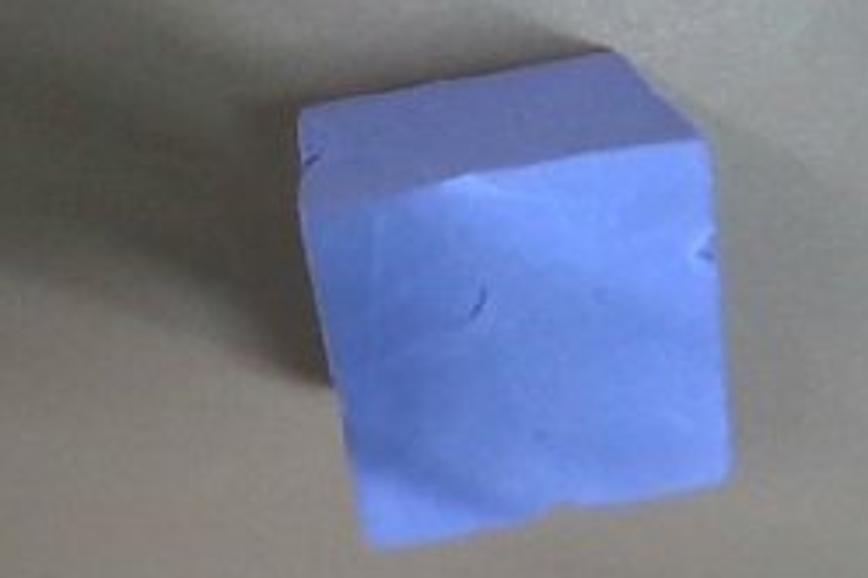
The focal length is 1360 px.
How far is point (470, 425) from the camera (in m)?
0.213
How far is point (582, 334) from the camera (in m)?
0.209
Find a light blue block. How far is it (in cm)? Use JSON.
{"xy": [505, 225], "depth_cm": 20.1}
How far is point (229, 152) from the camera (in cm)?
24.7
